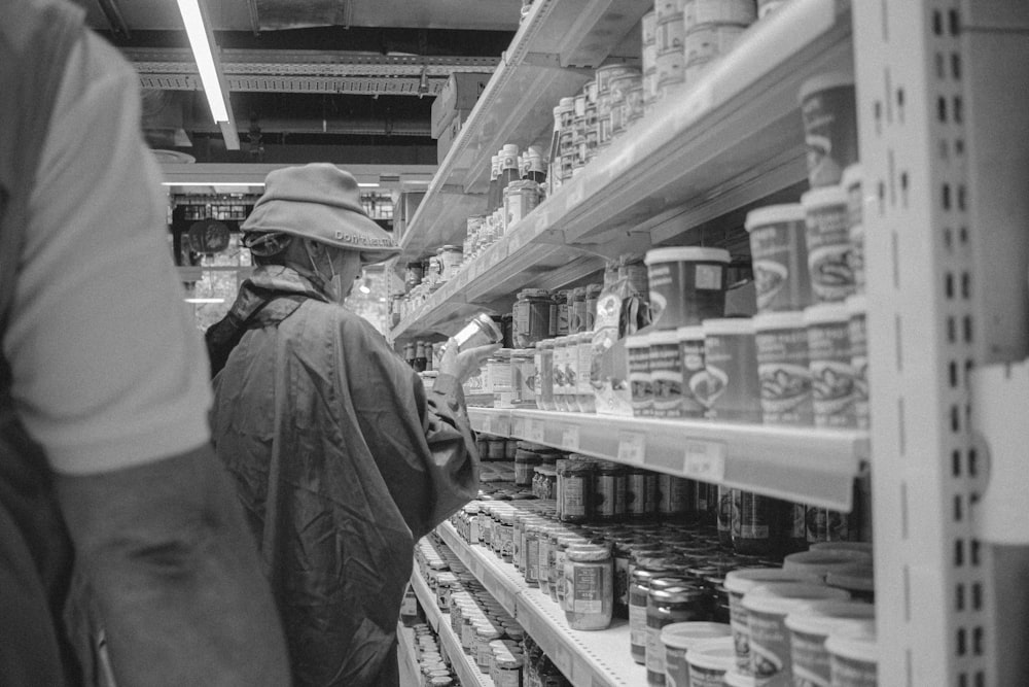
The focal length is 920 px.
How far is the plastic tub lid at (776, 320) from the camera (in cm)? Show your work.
Edge pixels: (753, 323), (804, 321)
Real span ≈ 6.1 cm
Apparent span = √((804 - 753)² + (323 - 321)²) = 51 px
Distance = focal length × real span / apparent span = 920 × 6.1 / 51 = 110.0 cm
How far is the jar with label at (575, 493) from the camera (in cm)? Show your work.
Edge pixels: (575, 456), (575, 523)
Real span ≈ 18.0 cm
Apparent span = 523 - 456 = 67 px
Distance = focal length × real span / apparent span = 920 × 18.0 / 67 = 247.2 cm
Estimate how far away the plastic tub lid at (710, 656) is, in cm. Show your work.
Edge pixels: (685, 654), (734, 654)
Real span ≈ 7.3 cm
Apparent span = 734 - 685 = 49 px
Distance = focal length × real span / apparent span = 920 × 7.3 / 49 = 137.1 cm
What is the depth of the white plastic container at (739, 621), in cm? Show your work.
Edge pixels: (813, 573), (740, 673)
Real span ≈ 16.8 cm
Apparent span = √((813 - 740)² + (673 - 573)²) = 124 px
Distance = focal length × real span / apparent span = 920 × 16.8 / 124 = 124.6 cm
